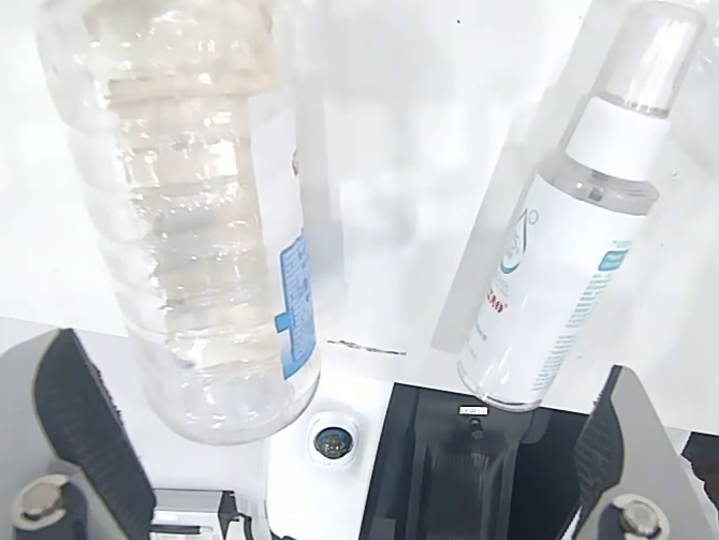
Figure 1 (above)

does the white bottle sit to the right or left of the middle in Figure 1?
right

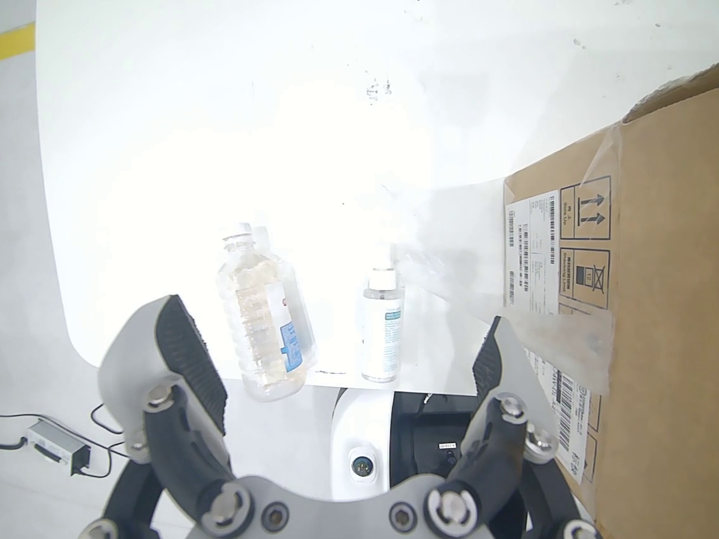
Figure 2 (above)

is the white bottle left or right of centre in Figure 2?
left

